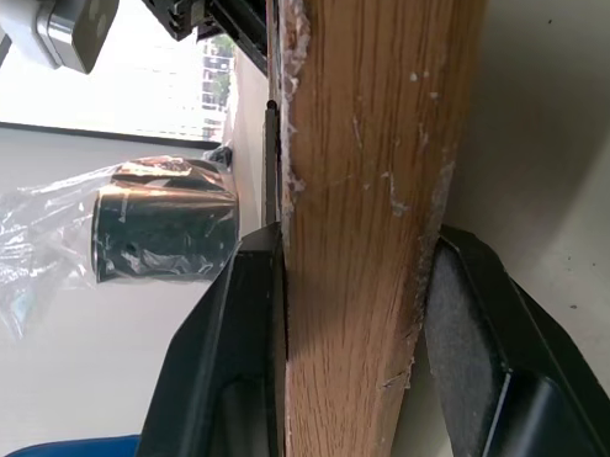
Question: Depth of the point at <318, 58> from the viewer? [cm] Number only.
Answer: 6.4

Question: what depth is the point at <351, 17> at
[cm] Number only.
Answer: 6.2

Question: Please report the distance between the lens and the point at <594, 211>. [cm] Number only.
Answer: 7.9

